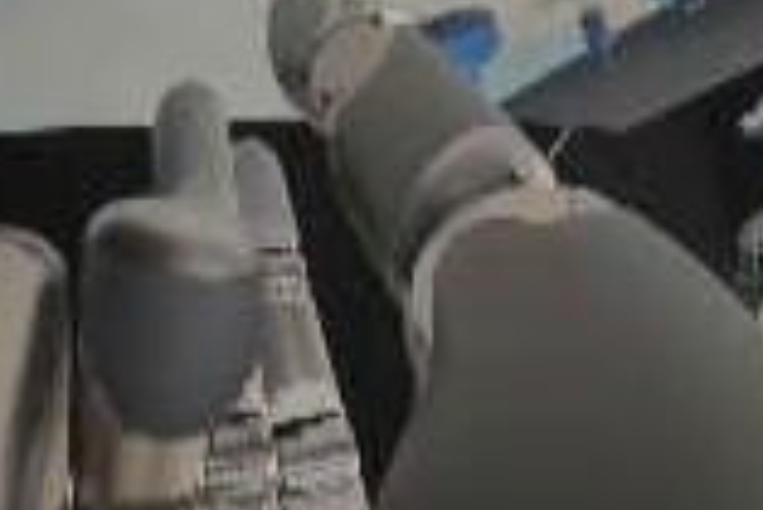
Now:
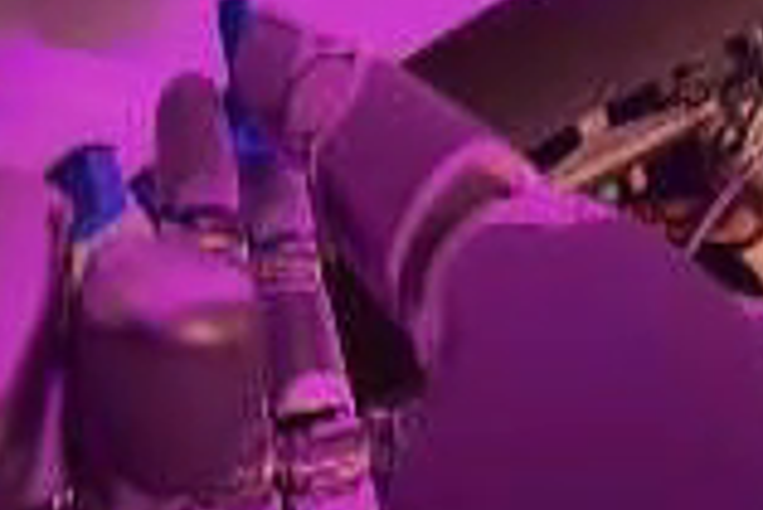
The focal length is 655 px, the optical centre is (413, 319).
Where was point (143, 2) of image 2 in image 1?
out of view
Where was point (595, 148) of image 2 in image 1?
out of view
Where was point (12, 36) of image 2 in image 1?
out of view
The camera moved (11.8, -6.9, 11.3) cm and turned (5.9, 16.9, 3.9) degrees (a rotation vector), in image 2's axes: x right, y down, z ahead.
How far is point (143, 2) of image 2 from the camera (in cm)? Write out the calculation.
Same point in image 1: out of view, so can't triangulate
Depth by eye ~ 13.1 cm
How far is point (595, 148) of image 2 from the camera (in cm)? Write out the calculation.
Same point in image 1: out of view, so can't triangulate
Depth by eye ~ 146.6 cm
